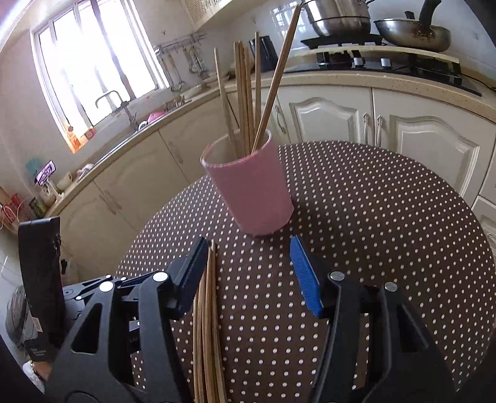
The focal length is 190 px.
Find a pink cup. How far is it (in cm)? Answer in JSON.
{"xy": [254, 192], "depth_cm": 18.5}
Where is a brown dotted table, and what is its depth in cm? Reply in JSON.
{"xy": [387, 217], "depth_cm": 17.9}
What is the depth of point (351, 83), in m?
0.41
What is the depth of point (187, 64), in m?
1.21
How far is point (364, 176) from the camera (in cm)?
23.7
